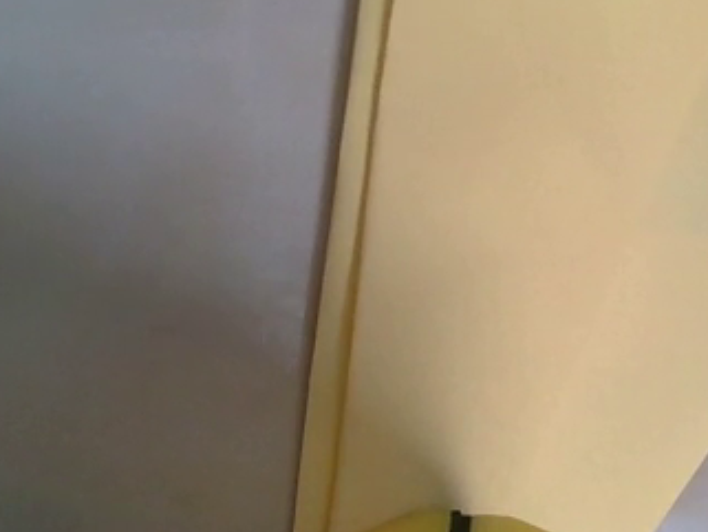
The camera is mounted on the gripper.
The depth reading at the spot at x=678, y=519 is 5 in.
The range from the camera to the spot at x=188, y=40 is 3 in.
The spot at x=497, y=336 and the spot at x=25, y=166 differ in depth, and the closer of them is the spot at x=25, y=166.
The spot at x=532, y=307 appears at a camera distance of 4 in.
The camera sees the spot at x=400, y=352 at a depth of 3 in.
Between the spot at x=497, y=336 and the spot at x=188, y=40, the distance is 2 in.
